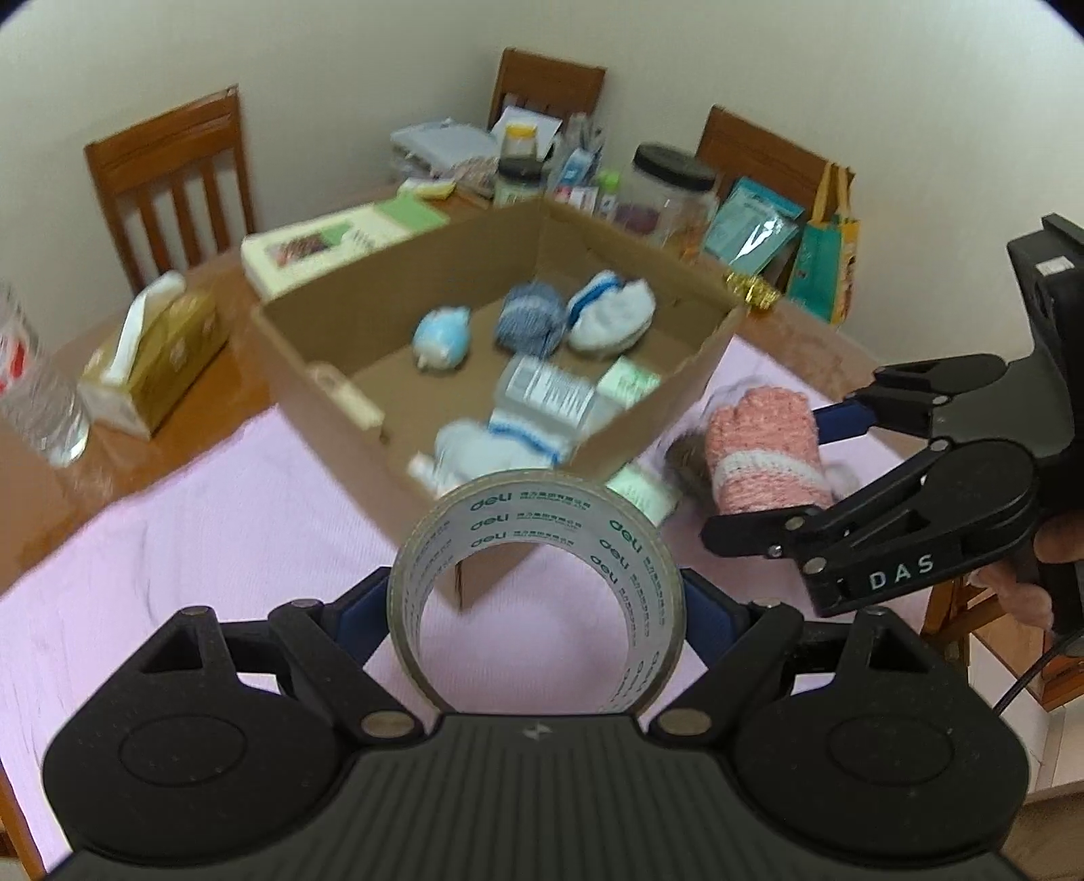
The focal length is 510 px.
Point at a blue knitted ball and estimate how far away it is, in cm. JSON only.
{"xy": [532, 319], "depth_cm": 40.4}
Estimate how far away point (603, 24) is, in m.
0.973
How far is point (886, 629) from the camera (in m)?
0.076
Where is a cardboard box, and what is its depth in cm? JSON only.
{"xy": [356, 319], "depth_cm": 35.4}
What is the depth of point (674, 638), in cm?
11.9
